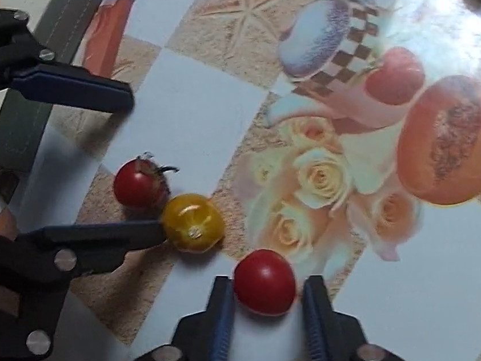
- Does the red cherry tomato at (x=264, y=277) have a width larger than 4 cm? (yes/no)
- No
